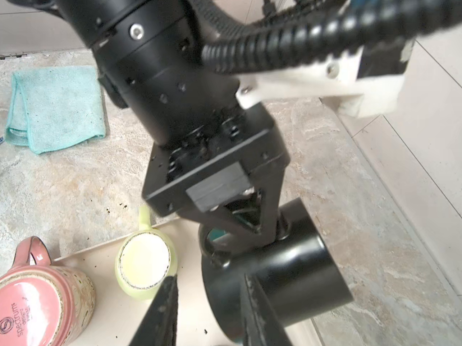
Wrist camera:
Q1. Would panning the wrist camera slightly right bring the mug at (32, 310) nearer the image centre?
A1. no

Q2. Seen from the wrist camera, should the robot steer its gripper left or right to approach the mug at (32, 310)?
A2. left

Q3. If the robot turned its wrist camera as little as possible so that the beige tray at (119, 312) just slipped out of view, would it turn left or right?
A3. right

